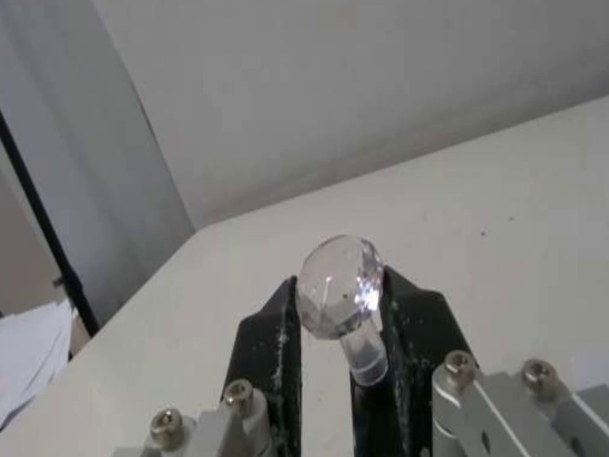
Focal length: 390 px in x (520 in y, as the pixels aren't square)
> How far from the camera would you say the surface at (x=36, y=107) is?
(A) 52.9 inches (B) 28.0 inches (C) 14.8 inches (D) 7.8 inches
B
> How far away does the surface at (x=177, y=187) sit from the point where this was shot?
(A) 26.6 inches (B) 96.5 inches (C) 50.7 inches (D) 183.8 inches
A
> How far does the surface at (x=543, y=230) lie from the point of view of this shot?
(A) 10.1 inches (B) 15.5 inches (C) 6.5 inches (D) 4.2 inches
A
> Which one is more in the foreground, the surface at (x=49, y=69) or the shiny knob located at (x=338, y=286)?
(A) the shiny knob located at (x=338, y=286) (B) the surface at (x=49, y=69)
A
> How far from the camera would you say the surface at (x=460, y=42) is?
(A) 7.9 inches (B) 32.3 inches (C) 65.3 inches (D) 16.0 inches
D
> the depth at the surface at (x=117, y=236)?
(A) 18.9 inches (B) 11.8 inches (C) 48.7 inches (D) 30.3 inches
D
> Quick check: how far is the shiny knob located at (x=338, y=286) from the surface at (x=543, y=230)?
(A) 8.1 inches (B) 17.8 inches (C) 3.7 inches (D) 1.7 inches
A
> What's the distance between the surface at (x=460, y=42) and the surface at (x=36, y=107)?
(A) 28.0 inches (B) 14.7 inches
A
